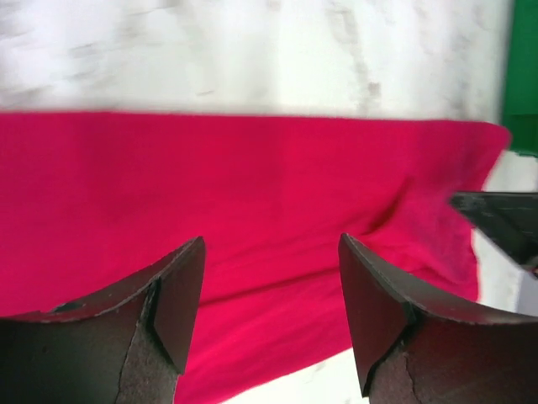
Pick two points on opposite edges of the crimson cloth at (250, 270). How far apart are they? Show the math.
Real span ~ 22.4 cm
Endpoints: (248, 387), (254, 117)
Apparent span = sqrt((254 - 248)**2 + (387 - 117)**2) = 270 px
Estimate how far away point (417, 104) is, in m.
0.344
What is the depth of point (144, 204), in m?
0.208
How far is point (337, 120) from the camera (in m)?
0.285
